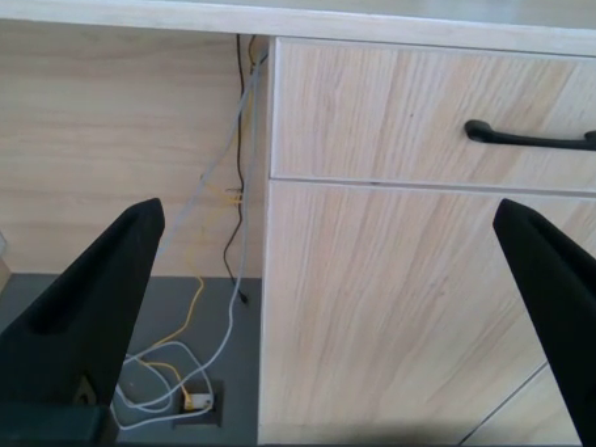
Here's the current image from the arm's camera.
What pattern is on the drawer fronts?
Streaky wood grain.
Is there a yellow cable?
Yes, there is.
Give me the depth of the cabinet drawers @ [431, 131]. Measure in millimeters.
351 millimetres.
Okay, point [299, 71] versus point [7, 71]: which one's closer to the camera?
Point [299, 71].
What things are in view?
A wooden desk with drawers, a black handle, several cables, a floor outlet and black gripper fingers.
